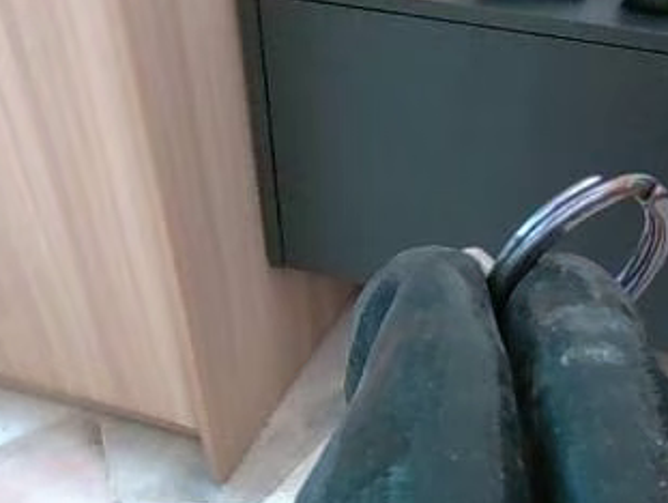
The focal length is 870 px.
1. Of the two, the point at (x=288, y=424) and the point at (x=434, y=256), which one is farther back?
The point at (x=288, y=424).
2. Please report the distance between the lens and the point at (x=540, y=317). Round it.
0.08 m.
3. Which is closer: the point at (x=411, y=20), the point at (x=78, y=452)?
The point at (x=411, y=20).
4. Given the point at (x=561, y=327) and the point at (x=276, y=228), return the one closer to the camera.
The point at (x=561, y=327).
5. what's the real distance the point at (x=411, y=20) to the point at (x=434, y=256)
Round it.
0.77 m.
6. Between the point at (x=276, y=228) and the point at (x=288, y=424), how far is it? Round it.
0.28 m.
